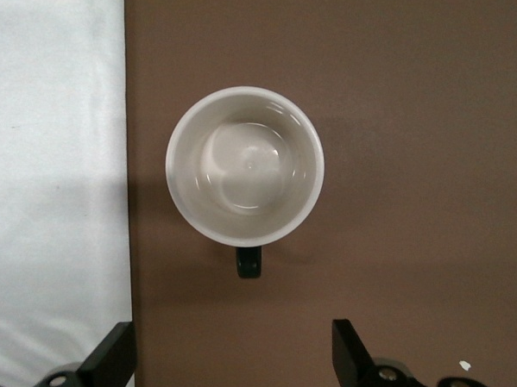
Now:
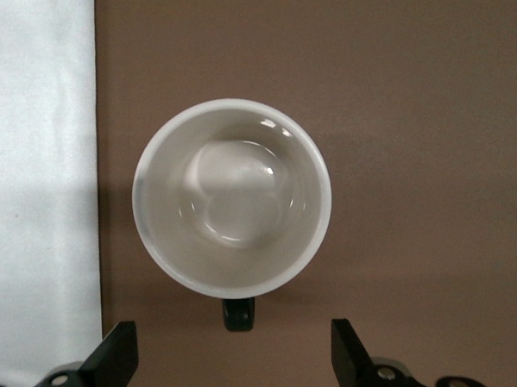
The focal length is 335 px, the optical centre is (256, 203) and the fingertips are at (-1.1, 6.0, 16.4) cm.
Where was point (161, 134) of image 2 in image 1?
[185, 119]
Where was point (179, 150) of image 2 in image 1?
[198, 132]
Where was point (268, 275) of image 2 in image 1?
[273, 229]
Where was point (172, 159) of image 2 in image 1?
[192, 139]
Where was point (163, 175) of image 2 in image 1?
[185, 153]
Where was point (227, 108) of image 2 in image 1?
[238, 94]
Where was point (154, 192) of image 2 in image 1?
[178, 168]
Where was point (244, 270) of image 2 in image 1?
[253, 229]
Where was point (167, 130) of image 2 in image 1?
[190, 115]
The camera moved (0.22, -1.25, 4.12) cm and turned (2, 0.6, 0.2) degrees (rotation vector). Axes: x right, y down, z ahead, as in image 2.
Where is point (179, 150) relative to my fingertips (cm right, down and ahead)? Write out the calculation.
Match in image 1: (198, 132)
Lens distortion: small, but the shift is too small to rely on once the turn is undone
Estimated depth ≈ 19.2 cm
Right of the camera = (x − centre x) × depth ÷ focal length = (179 − 256) × 19.2 ÷ 335 = -4.4 cm
Down from the camera = (y − centre y) × depth ÷ focal length = (150 − 203) × 19.2 ÷ 335 = -3.0 cm
From the fingertips = (right, down, depth) − fingertips = (-4.4, -3.0, 19.2) − (-1.1, 6.0, 16.4) = (-3.3, -9.0, 2.8) cm
Would the fingertips close on that exact spot? no
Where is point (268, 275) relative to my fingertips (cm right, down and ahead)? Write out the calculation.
Match in image 1: (273, 229)
Lens distortion: small
With the camera's turn undone = (273, 229) rotated by (-2, -0.6, -0.2) degrees = (270, 241)
Disparity in y = 241 − 275 = -34 px
Pixels from centre = 241 − 203 = 38 px
Depth = (focal length × move down − pixels from centre × move ahead) ÷ disparity = (335 × (-1.25) − 38 × 4.12) ÷ (-34) = (-418.75 − 156.56) ÷ (-34) = -575.31 ÷ (-34) = 16.9 cm
Right of the camera = (x − centre x) × depth ÷ focal length = (268 − 256) × 16.9 ÷ 335 = 0.6 cm
Down from the camera = (y − centre y) × depth ÷ focal length = (275 − 203) × 16.9 ÷ 335 = 3.6 cm
From the fingertips = (right, down, depth) − fingertips = (0.6, 3.6, 16.9) − (-1.1, 6.0, 16.4) = (1.7, -2.4, 0.5) cm
Would the fingertips close on that exact spot? no
